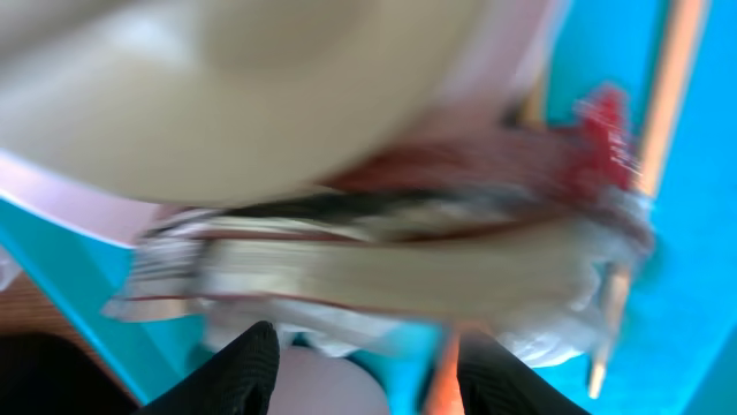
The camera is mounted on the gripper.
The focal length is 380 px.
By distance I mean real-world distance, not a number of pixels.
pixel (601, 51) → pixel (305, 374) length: 15.8 cm
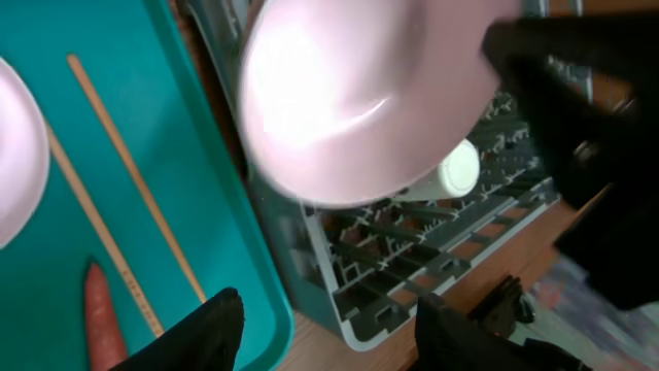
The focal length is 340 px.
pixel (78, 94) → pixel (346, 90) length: 21.6 cm
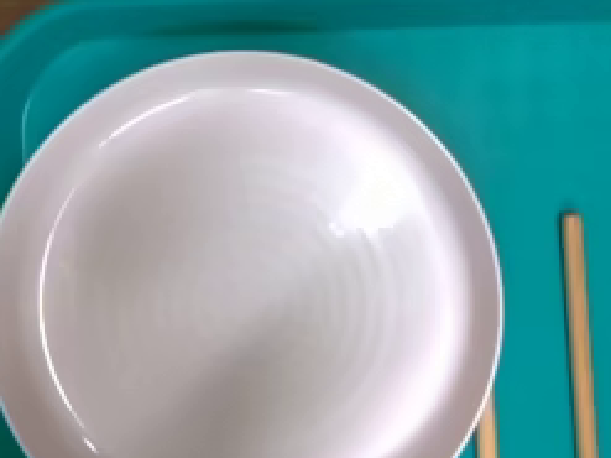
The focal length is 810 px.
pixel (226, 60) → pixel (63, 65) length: 6.5 cm
